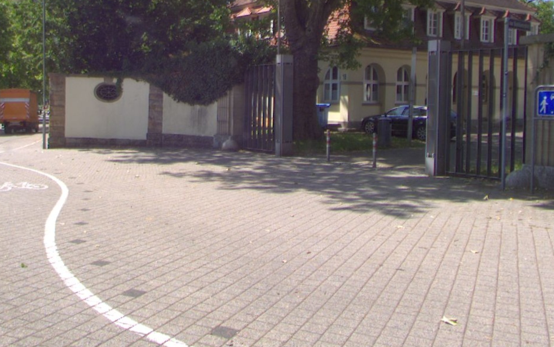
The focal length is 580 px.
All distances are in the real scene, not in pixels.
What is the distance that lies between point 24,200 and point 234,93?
11254mm

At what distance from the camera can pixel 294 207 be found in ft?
29.9

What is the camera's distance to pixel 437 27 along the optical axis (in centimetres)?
3358

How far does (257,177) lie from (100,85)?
11.2 metres

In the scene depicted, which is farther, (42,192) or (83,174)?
(83,174)

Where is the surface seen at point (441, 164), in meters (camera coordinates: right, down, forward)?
(3.71, -0.23, 14.11)

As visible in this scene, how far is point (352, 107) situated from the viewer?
29484 mm

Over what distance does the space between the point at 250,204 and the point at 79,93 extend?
1447 cm

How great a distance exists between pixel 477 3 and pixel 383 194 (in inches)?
1145

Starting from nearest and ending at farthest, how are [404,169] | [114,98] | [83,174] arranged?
1. [83,174]
2. [404,169]
3. [114,98]

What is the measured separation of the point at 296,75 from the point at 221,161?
20.8ft

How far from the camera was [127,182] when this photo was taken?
1145cm

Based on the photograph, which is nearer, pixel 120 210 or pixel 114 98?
pixel 120 210

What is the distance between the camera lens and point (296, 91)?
2157 cm

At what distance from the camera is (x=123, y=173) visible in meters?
13.0

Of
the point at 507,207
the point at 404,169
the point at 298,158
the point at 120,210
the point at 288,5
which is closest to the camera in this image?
the point at 120,210

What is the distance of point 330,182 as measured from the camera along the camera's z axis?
493 inches

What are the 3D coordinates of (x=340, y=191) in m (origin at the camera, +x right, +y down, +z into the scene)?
(1.15, 0.30, 11.26)

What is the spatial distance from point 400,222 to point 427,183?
5.03 m

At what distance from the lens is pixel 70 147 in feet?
70.4

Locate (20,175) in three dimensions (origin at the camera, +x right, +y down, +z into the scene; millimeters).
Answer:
(-5708, 77, 12233)

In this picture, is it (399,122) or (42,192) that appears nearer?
(42,192)

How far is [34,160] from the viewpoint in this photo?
1579cm
